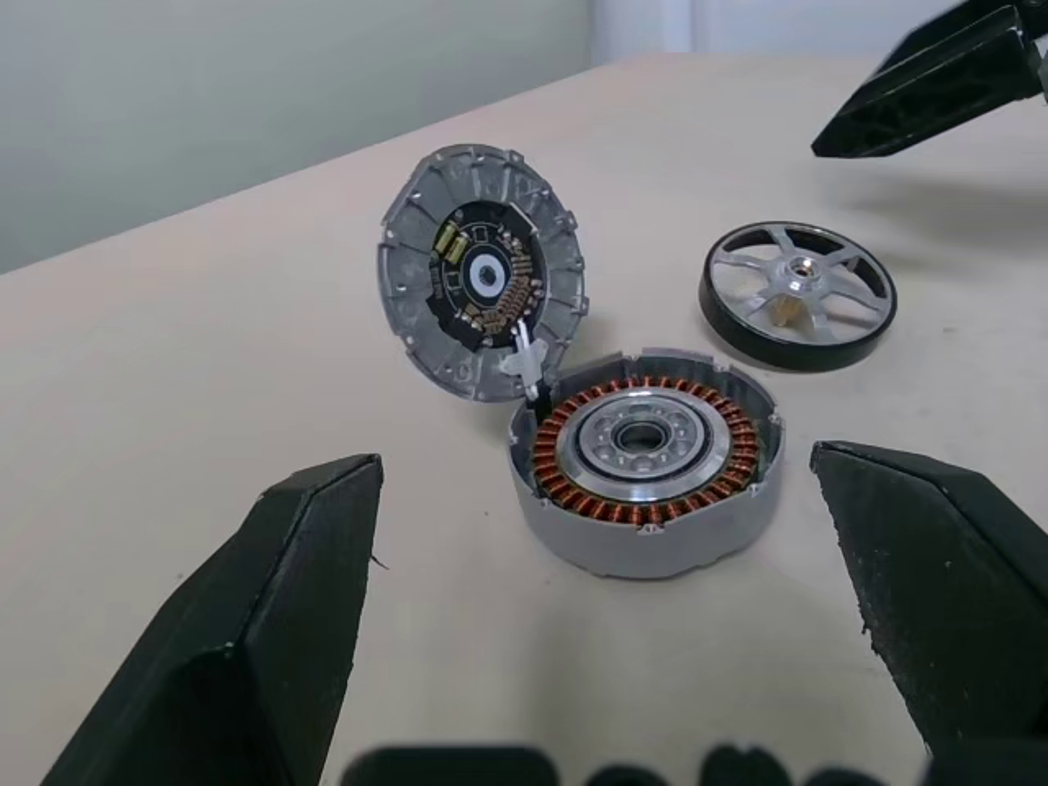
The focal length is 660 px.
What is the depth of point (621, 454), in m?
0.191
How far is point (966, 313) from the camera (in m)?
0.253
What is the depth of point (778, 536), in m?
0.186
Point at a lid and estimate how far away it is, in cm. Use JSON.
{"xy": [482, 285], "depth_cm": 20.8}
